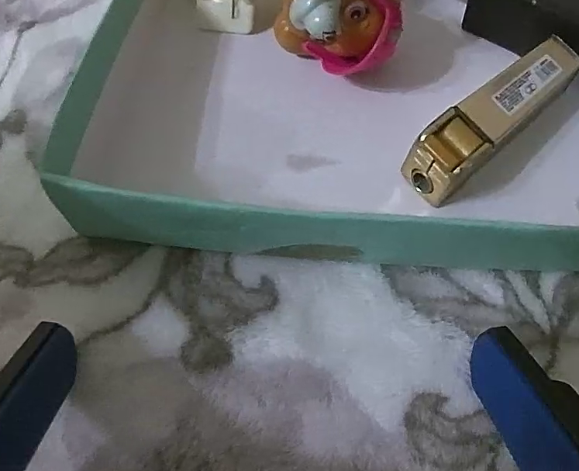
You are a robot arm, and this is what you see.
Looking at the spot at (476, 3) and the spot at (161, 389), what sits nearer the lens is the spot at (161, 389).
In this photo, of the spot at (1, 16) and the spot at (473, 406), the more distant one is the spot at (1, 16).
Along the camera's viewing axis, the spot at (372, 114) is 0.15 meters out.
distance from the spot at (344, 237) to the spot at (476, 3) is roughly 0.11 meters
